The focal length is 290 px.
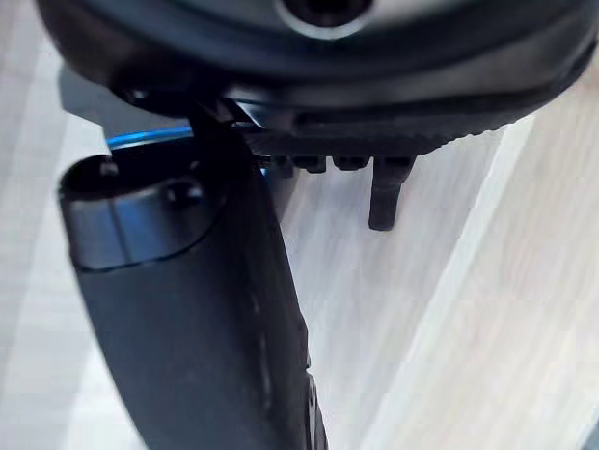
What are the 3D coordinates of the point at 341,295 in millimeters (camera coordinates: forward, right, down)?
(210, 31, 51)

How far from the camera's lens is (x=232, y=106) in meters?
0.054

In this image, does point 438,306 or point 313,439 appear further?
point 438,306

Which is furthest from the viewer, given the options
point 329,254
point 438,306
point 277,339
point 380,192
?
point 329,254

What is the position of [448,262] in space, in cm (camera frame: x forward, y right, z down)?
(16.3, 8.4, 2.1)

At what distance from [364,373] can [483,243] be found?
0.375 ft

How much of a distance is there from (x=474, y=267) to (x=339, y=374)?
0.395 ft

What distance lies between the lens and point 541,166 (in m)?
0.143

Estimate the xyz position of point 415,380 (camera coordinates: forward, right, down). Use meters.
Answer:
(0.180, 0.073, 0.098)

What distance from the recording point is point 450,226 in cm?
16.6

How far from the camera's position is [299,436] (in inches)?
2.80

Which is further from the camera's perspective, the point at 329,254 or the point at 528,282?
the point at 329,254

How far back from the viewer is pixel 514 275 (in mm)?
155

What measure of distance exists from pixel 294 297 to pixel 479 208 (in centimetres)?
12.8

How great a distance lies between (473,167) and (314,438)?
0.153 metres

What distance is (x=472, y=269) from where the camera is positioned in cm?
15.9

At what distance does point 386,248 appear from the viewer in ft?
0.628

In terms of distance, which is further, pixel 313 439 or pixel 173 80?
pixel 313 439

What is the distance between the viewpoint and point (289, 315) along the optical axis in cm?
7.2

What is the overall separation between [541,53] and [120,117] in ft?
0.231

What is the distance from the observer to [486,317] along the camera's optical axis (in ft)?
0.536

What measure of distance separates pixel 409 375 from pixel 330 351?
0.058 m

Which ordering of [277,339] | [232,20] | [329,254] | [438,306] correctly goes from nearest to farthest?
[232,20] < [277,339] < [438,306] < [329,254]
